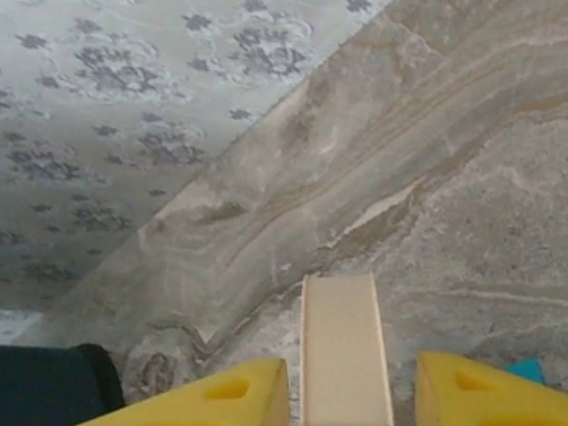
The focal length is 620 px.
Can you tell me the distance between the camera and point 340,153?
334 millimetres

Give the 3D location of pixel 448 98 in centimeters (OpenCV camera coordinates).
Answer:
(7.6, -5.3, 27.6)

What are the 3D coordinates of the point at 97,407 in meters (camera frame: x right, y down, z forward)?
(-0.134, 0.139, 0.474)

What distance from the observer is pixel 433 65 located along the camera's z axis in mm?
288

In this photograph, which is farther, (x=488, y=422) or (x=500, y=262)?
(x=500, y=262)

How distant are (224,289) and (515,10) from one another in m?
0.243

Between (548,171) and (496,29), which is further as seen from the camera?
(496,29)

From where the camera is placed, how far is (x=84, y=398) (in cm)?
47.8

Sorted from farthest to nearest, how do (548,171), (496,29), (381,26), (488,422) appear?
(381,26) → (496,29) → (548,171) → (488,422)

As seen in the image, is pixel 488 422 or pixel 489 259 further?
pixel 489 259

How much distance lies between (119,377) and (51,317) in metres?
0.199

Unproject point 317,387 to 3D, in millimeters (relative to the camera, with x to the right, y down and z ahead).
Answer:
(5, 26, 96)

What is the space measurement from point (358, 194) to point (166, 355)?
0.206 metres

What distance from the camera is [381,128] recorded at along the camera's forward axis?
310 millimetres

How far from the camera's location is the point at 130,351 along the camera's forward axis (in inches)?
19.45

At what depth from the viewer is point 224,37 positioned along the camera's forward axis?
1.116 feet

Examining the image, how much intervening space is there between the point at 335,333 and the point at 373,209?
20.5 centimetres

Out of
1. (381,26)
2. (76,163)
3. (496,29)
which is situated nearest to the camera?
(496,29)

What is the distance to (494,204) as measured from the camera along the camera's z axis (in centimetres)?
24.5

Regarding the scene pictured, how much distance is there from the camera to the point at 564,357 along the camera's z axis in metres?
0.210

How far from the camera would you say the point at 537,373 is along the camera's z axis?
21.6 cm

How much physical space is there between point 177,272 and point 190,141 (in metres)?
0.098

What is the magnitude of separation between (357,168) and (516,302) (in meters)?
0.118
